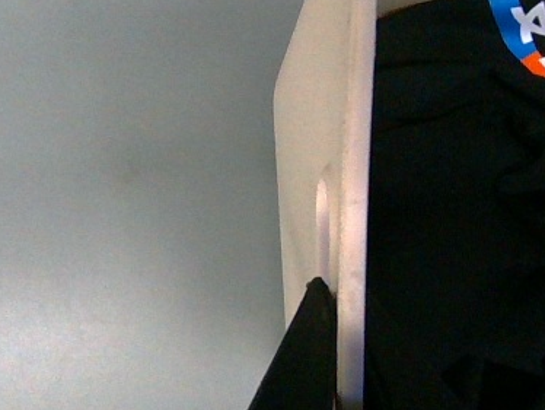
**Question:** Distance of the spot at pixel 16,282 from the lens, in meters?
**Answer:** 0.305 m.

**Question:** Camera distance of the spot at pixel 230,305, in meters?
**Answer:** 0.311 m.

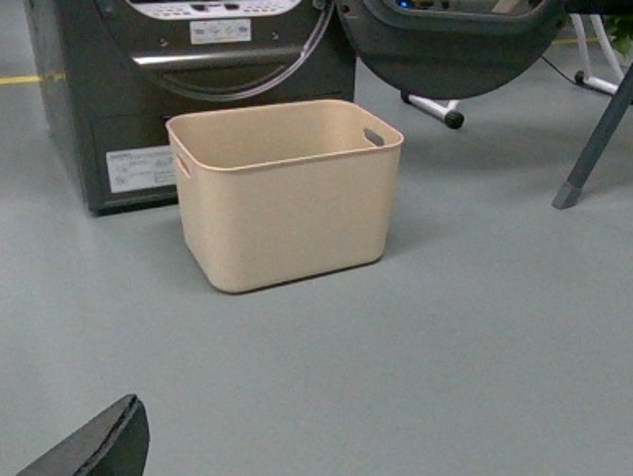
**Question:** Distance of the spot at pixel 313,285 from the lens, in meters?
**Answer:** 1.189 m.

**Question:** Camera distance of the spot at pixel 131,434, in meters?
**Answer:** 0.093 m.

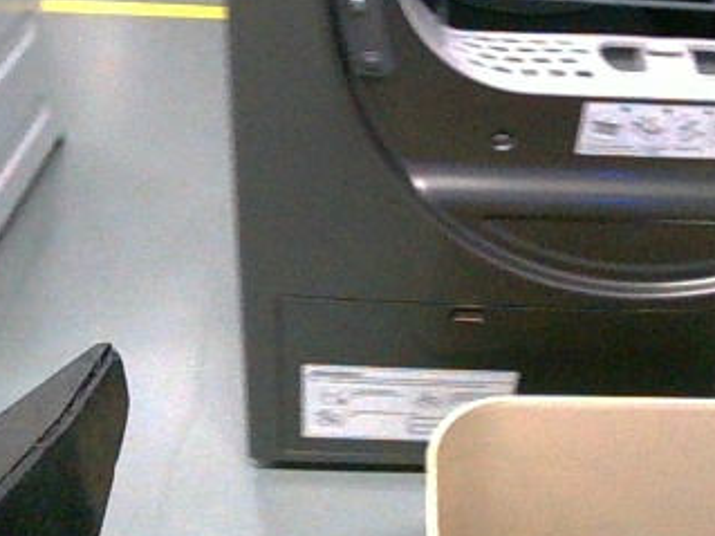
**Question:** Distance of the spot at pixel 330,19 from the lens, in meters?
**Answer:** 0.533 m.

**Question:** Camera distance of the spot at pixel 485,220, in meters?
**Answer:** 0.612 m.

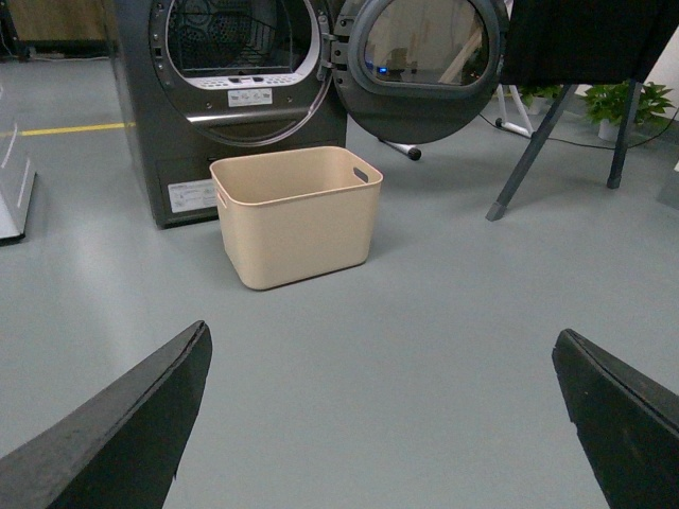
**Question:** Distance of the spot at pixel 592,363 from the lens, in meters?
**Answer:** 0.086 m.

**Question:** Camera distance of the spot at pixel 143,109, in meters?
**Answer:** 1.007 m.

